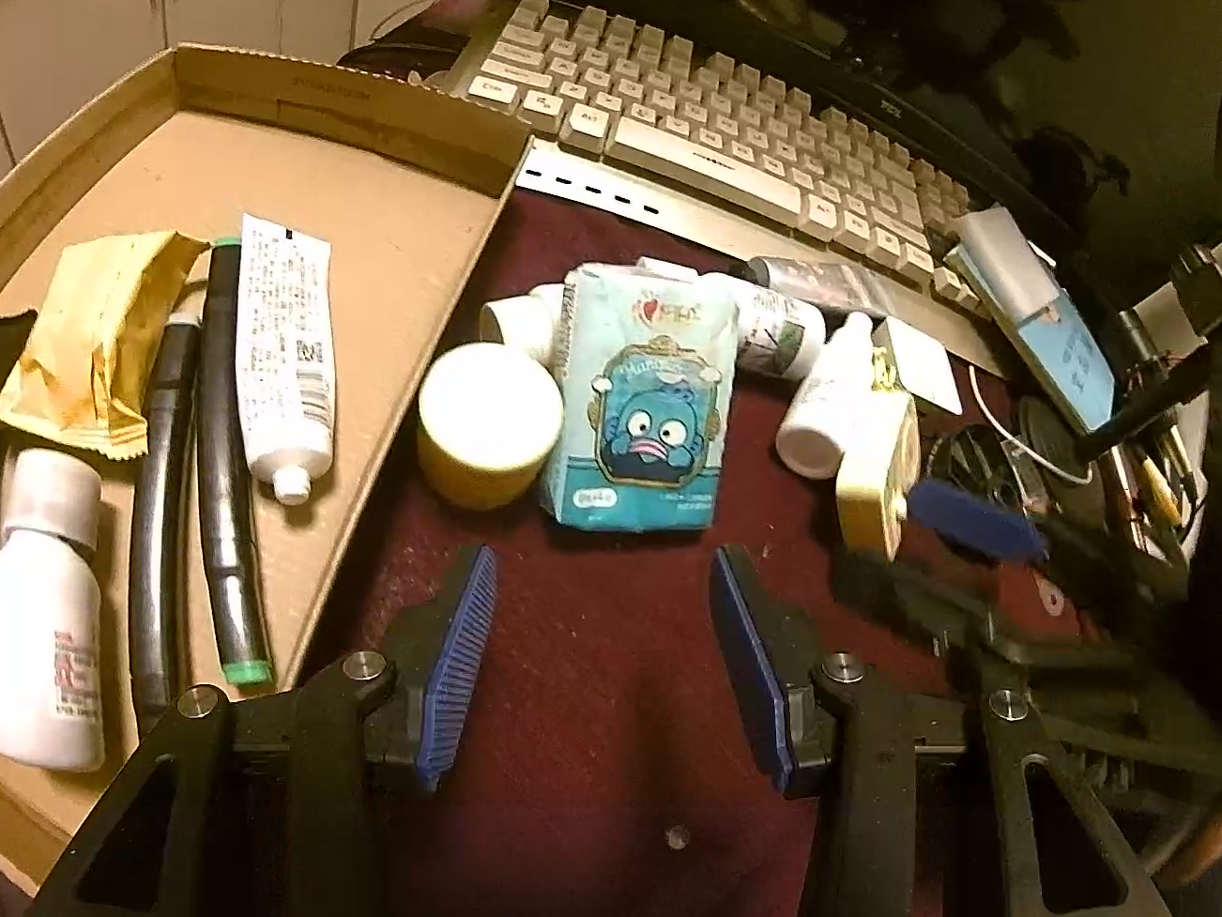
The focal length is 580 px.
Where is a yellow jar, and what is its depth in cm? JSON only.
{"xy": [490, 428], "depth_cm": 15.0}
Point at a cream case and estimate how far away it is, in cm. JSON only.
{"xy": [875, 484], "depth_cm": 18.1}
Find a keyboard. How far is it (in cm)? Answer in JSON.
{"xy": [748, 118], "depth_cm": 29.3}
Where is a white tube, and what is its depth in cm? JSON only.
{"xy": [288, 353], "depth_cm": 15.4}
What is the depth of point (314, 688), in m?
0.070
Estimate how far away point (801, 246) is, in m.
0.287
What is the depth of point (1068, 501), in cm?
26.2
